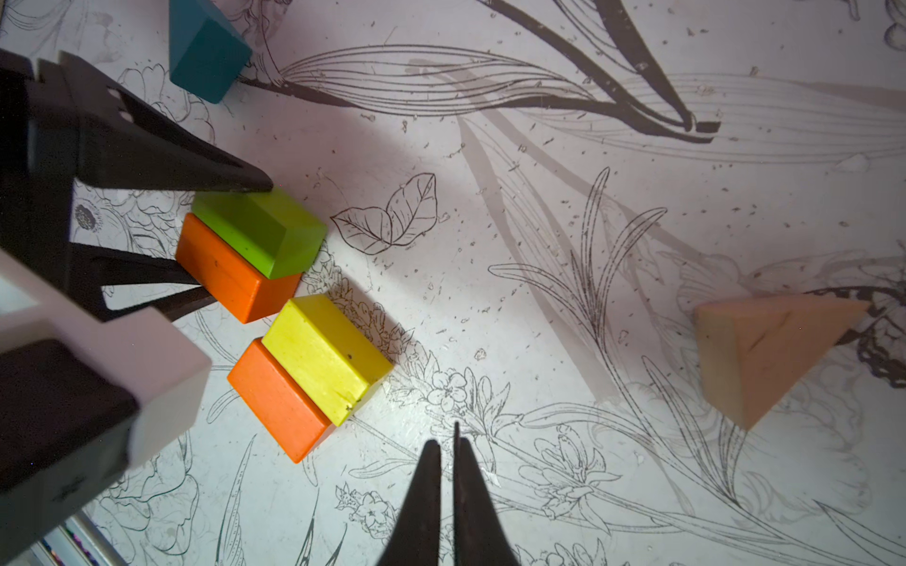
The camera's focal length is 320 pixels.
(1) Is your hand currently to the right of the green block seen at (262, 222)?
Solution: yes
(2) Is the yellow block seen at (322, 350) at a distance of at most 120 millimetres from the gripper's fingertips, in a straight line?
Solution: yes
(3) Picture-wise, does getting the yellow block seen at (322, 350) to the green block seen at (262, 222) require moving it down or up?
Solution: up
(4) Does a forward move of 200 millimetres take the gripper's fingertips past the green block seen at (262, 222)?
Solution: yes
